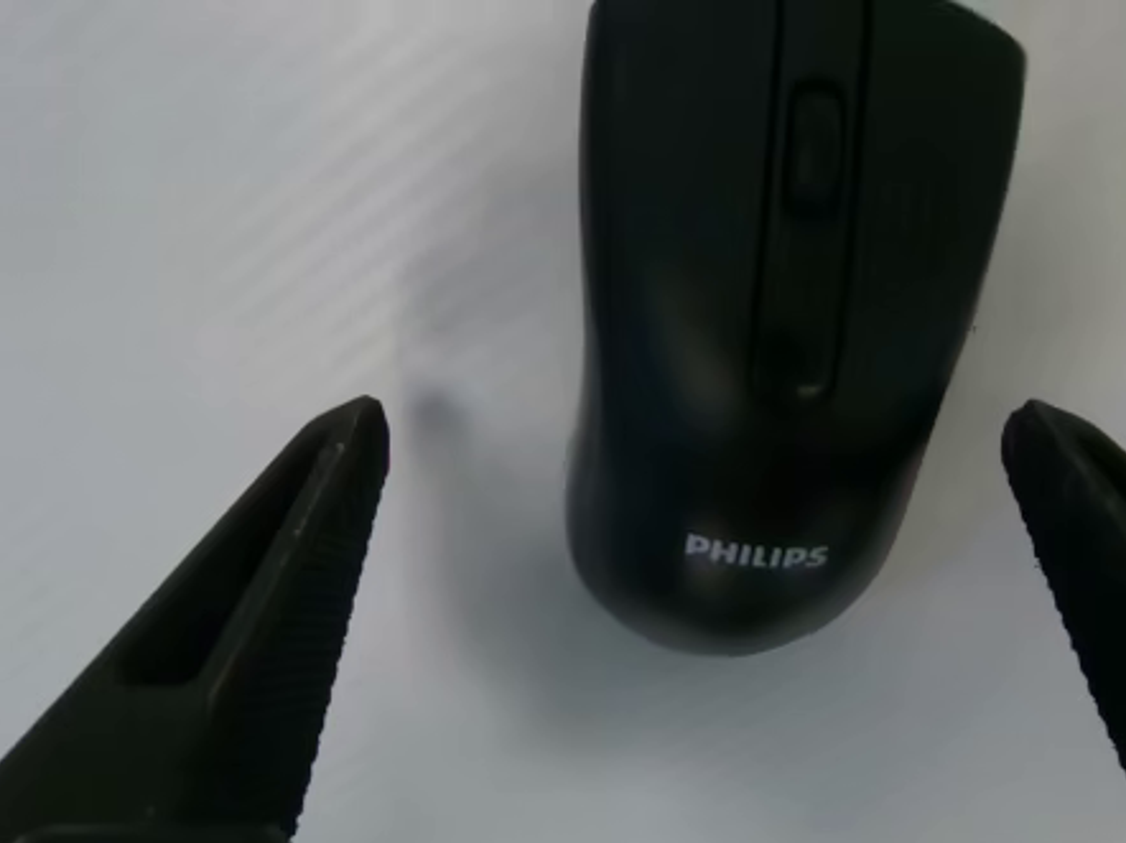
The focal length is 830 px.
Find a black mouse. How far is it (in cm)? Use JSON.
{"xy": [803, 123], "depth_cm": 10.0}
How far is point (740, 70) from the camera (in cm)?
10.0
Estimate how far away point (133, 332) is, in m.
0.137
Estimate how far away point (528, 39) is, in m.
0.122
